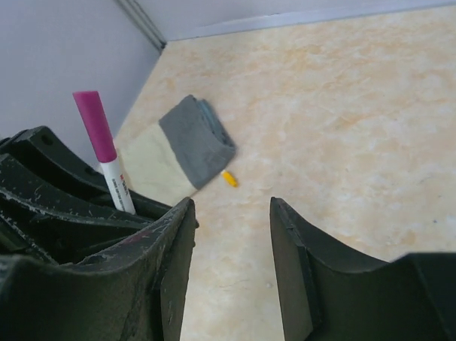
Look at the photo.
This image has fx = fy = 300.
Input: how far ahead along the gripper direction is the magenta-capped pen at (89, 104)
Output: That'd be 3.8 cm.
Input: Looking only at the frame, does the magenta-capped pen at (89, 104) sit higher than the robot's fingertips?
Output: Yes.
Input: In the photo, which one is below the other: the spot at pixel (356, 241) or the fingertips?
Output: In the photo, the spot at pixel (356, 241) is below the fingertips.
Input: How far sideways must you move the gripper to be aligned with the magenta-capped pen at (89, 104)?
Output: About 7.3 cm left.
